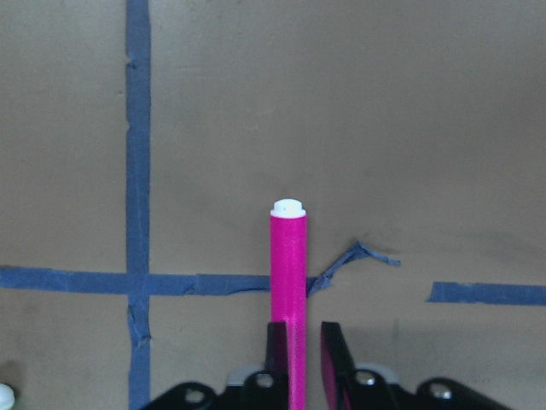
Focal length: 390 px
Q1. At what distance from the camera does the surface at x=386, y=172 appear? A rough figure will do.
A1. 176 mm

Q2. What's the as-the-crow-flies distance from the surface at x=142, y=190 to the surface at x=401, y=356? A rough figure will do.
A2. 144 mm

Q3. Depth to the surface at x=533, y=98, please. A rough figure will do.
A3. 175 mm

Q4. Given 200 mm, is the surface at x=75, y=87 nearer the camera than that?
A4. Yes

Q5. How far away does the surface at x=356, y=176 sit from the point where this was shot? A rough figure will do.
A5. 176 mm

Q6. What distance separates the surface at x=401, y=356 from the camera? A rough figure will do.
A6. 190 mm

Q7. how far is the surface at x=75, y=87 from the surface at x=324, y=80 in real life
A rough figure will do.
A7. 105 mm

Q8. Estimate the camera's range to the surface at x=324, y=80. A rough figure will do.
A8. 169 mm

